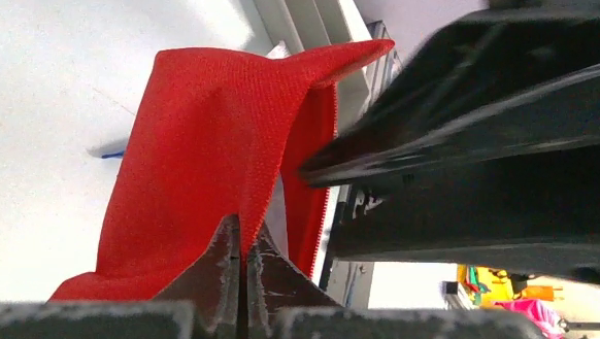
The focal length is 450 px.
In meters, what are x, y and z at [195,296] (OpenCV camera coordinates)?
(-0.019, 0.023, 0.079)

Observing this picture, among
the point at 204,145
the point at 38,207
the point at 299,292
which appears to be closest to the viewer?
the point at 299,292

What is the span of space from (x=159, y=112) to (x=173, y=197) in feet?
0.097

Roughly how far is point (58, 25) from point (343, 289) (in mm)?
453

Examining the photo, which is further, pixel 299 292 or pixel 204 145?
pixel 204 145

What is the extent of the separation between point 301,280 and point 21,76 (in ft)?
0.819

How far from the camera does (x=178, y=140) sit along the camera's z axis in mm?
140

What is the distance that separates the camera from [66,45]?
282mm

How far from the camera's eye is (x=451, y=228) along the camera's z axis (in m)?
0.149

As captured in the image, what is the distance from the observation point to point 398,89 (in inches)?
6.34

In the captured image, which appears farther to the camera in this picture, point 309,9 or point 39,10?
point 309,9

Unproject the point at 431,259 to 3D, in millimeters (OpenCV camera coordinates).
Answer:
(43, 30, 152)

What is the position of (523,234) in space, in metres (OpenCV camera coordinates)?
(0.065, 0.019, 0.138)

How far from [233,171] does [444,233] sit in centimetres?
7.2

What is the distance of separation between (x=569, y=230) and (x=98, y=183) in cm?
26.8

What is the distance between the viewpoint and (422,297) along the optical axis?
0.865 metres

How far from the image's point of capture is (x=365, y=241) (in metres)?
0.160

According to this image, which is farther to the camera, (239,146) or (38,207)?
(38,207)

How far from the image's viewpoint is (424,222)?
15.5 cm

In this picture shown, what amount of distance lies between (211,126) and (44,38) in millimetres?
203

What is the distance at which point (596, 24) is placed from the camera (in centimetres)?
12.6

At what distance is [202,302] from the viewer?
0.077m

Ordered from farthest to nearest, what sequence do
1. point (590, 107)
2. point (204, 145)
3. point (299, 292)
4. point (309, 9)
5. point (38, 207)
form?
point (309, 9) > point (38, 207) > point (204, 145) > point (590, 107) > point (299, 292)
